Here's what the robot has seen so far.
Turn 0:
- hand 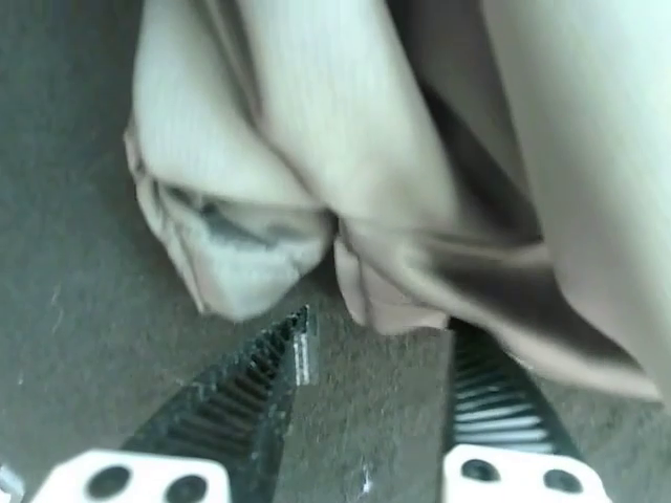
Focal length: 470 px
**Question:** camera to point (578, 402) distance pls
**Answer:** Point (578, 402) lies at roughly 150 mm from the camera.

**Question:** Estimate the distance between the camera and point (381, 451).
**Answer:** The distance from the camera to point (381, 451) is 156 mm.

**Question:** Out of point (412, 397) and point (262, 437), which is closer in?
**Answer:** Point (412, 397) and point (262, 437) differ in depth, and the closer of them is point (262, 437).

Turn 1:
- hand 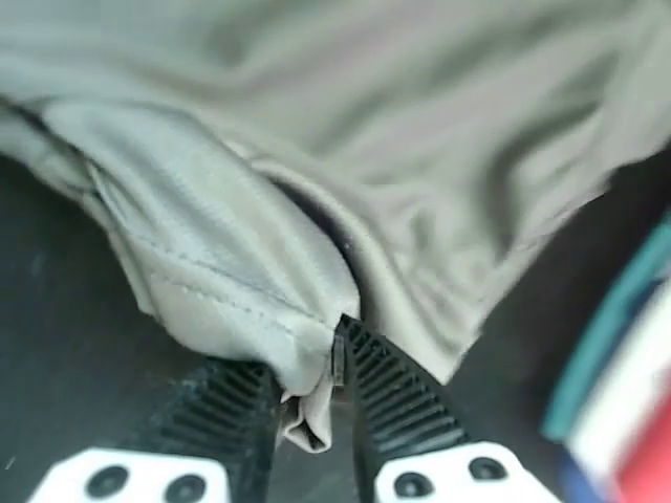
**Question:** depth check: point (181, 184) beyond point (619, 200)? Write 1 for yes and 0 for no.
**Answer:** 0

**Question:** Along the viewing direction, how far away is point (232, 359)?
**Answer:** From where the picture was taken, point (232, 359) is about 108 mm away.

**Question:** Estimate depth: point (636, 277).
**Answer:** Point (636, 277) is at a depth of 178 mm.

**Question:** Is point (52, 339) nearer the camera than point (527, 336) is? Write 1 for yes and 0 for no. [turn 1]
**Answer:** 1

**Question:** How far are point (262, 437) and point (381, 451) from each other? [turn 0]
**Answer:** The real-world distance between point (262, 437) and point (381, 451) is approximately 77 mm.

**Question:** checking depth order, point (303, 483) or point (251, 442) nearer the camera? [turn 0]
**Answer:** Between point (303, 483) and point (251, 442), the one that comes first in depth is point (251, 442).

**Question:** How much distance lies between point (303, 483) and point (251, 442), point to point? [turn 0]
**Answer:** Measured point to point, point (303, 483) and point (251, 442) are 84 mm apart.

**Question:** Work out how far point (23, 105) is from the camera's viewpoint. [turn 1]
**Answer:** The z-distance from the camera to point (23, 105) is 123 mm.

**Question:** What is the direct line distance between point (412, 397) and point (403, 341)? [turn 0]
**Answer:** The Euclidean distance from point (412, 397) to point (403, 341) measures 20 mm.

